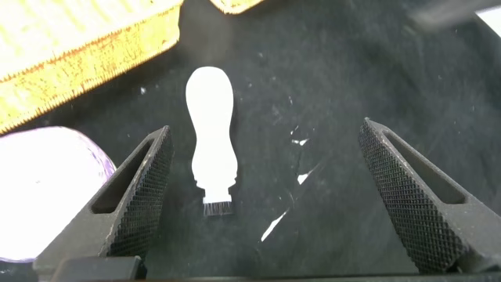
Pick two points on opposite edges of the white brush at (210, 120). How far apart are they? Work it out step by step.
Real size ≈ 15.0 cm
Edges: (207, 66), (216, 215)
Apparent size = √((216 − 207)² + (215 − 66)²) = 149 px
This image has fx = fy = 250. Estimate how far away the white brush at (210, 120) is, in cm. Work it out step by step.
Depth = focal length × real size ÷ apparent size = 250 × 15.0 ÷ 149 = 25.2 cm
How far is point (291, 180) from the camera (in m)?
0.278
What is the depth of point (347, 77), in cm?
36.3
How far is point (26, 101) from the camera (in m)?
0.207
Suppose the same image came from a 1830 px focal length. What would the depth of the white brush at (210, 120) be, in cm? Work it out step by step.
Depth = focal length × real size ÷ apparent size = 1830 × 15.0 ÷ 149 = 184.2 cm
